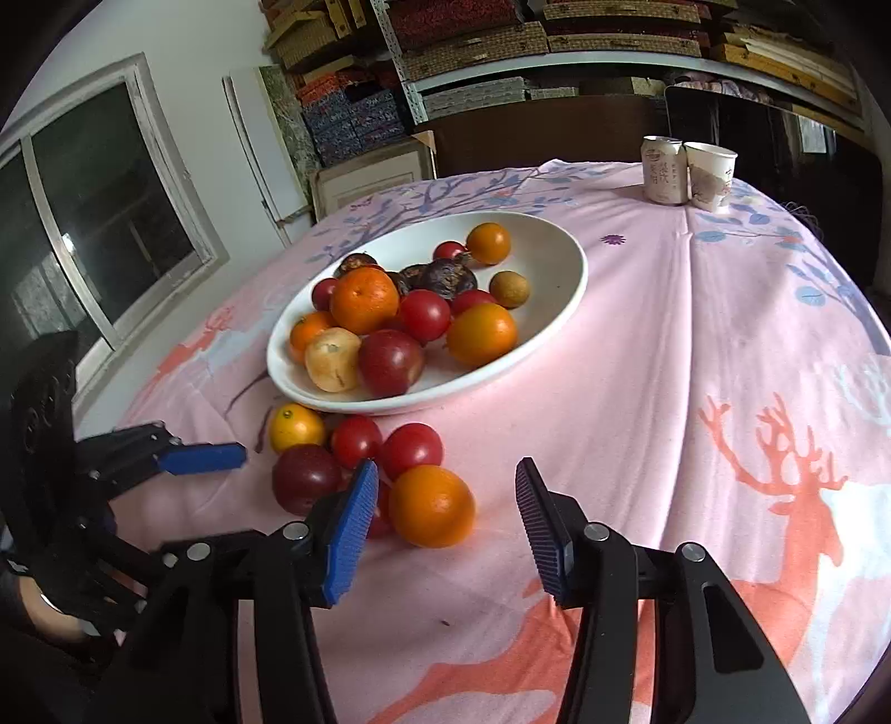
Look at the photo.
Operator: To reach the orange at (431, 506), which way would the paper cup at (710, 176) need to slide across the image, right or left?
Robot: Left
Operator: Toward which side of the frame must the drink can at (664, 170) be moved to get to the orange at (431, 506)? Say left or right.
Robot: Left
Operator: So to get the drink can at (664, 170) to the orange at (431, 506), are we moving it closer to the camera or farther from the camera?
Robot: Closer
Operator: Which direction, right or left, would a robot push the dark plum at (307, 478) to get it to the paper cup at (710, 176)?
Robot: Right
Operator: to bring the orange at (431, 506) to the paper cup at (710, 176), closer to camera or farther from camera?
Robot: Farther
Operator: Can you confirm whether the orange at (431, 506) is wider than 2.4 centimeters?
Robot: Yes
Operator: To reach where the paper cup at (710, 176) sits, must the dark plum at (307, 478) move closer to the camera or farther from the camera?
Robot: Farther
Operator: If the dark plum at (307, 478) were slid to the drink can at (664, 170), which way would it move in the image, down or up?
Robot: Up
